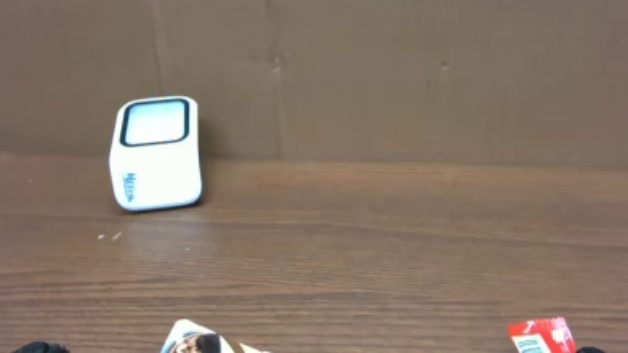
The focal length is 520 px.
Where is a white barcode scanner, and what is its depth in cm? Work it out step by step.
Location: (152, 156)
Edge pixels: (109, 156), (197, 151)
Span in the image = √((197 - 109)² + (156 - 151)²) = 88 px
Real span ≈ 8.8 cm
Depth = focal length · real span / span in the image = 520 · 8.8 / 88 = 52.0 cm
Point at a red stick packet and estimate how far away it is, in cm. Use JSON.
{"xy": [540, 336], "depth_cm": 29.7}
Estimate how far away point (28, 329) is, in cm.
38.5
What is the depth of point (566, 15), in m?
0.52
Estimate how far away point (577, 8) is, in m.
0.52
